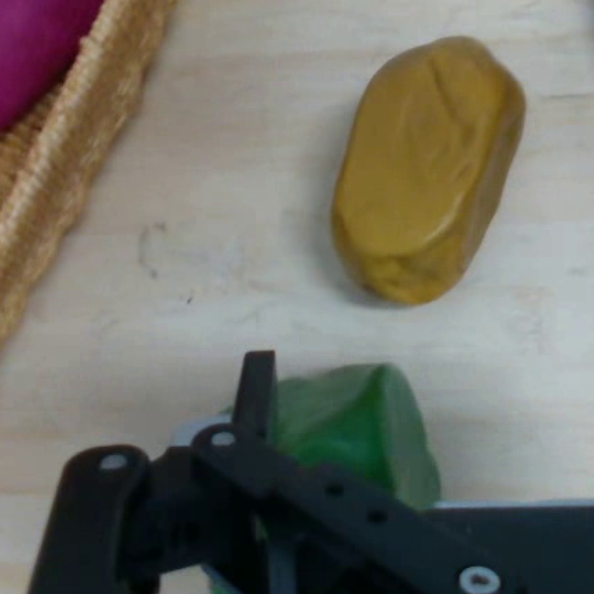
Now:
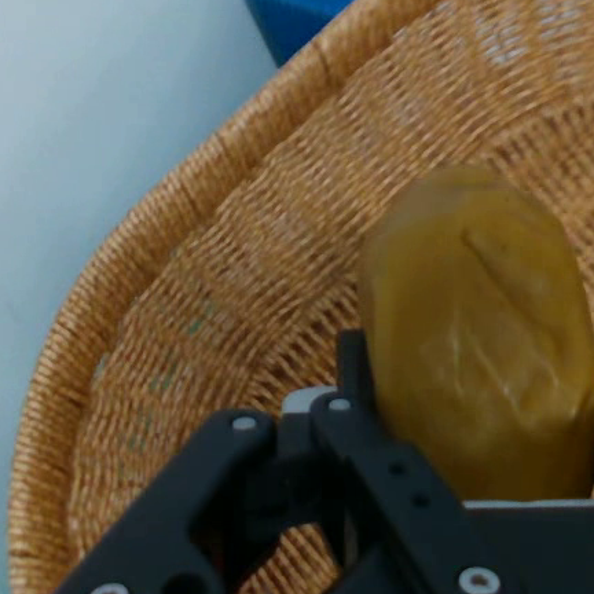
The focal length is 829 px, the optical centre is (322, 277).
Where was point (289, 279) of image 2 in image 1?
out of view
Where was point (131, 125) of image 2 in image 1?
out of view
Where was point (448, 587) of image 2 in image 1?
on the gripper
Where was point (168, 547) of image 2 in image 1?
on the gripper
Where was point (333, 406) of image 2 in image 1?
on the gripper
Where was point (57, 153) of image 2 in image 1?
out of view
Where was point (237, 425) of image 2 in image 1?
on the gripper
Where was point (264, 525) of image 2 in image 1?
on the gripper
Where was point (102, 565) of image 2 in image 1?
on the gripper
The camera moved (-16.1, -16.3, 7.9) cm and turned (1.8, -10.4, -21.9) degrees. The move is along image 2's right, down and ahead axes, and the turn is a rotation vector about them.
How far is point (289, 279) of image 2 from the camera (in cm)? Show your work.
Match in image 1: out of view, so can't triangulate
Estimated depth ~ 32.8 cm
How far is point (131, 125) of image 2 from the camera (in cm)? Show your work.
Match in image 1: out of view, so can't triangulate
Estimated depth ~ 38.8 cm
